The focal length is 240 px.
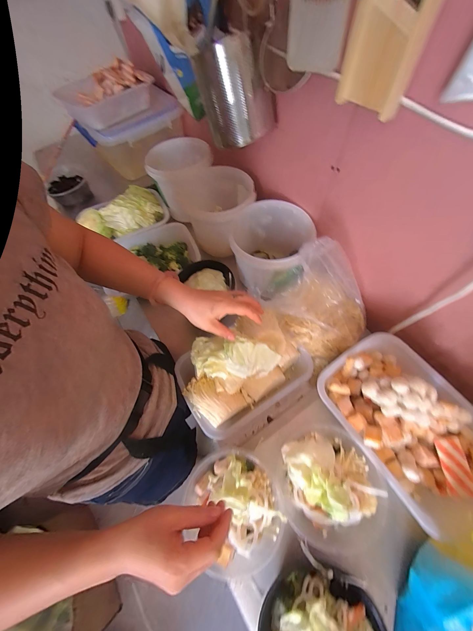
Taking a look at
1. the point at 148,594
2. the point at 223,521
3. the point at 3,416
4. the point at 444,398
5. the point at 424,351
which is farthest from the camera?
the point at 148,594

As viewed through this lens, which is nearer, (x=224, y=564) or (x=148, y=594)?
(x=224, y=564)

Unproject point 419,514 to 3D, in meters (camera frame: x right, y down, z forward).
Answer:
(0.281, 0.304, 0.360)

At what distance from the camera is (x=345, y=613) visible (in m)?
0.311

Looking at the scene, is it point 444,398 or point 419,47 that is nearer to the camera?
point 419,47

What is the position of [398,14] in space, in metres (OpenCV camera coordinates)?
(0.199, -0.368, 0.288)

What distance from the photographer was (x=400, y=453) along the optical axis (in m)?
0.413

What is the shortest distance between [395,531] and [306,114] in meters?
0.804

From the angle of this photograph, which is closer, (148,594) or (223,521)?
(223,521)

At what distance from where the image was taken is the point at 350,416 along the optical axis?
1.357 ft

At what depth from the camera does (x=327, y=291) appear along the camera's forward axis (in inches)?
22.10

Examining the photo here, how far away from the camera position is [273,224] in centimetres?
69.7

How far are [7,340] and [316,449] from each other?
0.442m

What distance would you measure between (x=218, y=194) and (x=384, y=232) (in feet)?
1.721

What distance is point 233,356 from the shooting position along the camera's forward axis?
46.8 centimetres

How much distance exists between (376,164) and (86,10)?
1.373m

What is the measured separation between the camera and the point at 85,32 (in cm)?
96.3

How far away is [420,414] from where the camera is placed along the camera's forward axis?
0.370m

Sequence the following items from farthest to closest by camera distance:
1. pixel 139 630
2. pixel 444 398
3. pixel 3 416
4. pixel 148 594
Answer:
1. pixel 148 594
2. pixel 139 630
3. pixel 444 398
4. pixel 3 416

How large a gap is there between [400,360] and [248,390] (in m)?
0.323

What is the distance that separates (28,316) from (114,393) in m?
0.174

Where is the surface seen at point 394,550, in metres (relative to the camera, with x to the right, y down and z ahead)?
(0.268, 0.397, 0.397)

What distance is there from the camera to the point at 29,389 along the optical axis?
8.38 inches
